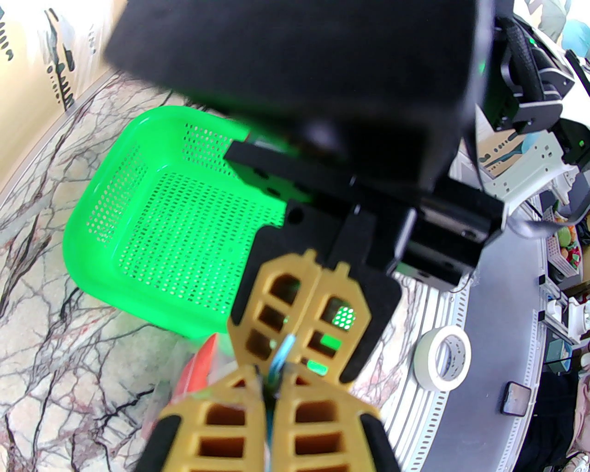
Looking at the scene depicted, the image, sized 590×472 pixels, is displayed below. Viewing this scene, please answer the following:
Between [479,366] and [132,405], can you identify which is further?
[479,366]

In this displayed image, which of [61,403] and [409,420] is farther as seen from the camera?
[409,420]

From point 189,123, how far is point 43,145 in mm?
291

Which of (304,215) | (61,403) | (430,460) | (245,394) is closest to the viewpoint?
(245,394)

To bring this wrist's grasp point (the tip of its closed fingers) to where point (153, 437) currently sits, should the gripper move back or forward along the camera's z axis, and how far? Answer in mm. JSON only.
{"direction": "back", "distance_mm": 40}

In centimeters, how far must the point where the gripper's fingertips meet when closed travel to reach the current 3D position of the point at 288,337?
1.6

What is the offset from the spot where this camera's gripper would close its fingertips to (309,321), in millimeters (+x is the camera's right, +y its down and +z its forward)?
(18, -17, 0)

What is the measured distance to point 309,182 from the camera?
9.6 cm

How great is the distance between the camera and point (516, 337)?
0.504 meters

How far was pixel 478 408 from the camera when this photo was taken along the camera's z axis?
0.414 metres

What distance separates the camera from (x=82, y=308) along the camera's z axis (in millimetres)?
340

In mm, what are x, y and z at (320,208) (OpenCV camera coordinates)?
(17, -6, 104)

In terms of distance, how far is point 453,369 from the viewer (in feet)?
1.370

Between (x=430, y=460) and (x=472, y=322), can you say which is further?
(x=472, y=322)

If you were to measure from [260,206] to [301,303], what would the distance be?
0.370 m

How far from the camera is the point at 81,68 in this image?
0.433 metres

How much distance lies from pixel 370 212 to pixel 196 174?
395 mm

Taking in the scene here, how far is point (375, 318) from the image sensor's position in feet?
0.274

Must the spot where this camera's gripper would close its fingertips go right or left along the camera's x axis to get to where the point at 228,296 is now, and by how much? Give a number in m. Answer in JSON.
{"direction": "left", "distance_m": 0.047}

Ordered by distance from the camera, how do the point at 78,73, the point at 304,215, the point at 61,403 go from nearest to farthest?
the point at 304,215, the point at 61,403, the point at 78,73

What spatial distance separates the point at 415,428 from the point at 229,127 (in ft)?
1.808

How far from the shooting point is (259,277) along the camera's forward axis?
10.0 centimetres

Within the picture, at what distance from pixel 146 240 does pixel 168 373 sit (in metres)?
0.179

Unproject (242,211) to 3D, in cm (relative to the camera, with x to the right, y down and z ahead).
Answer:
(-3.7, -2.3, 44.9)

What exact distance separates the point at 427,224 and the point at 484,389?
615mm

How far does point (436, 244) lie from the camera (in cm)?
9.9

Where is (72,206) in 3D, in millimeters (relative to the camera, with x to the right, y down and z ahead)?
(-290, -31, 387)
